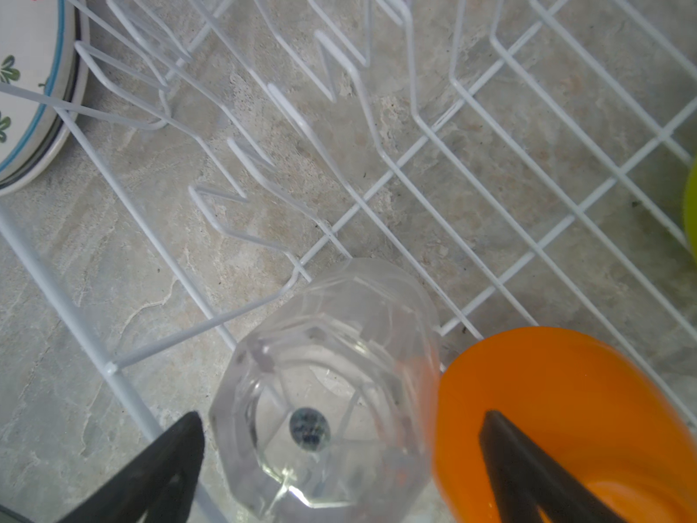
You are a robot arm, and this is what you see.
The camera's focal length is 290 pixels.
Distance from the claw tips to the dish rack at pixel <151, 40> is estimated at 278 millimeters.
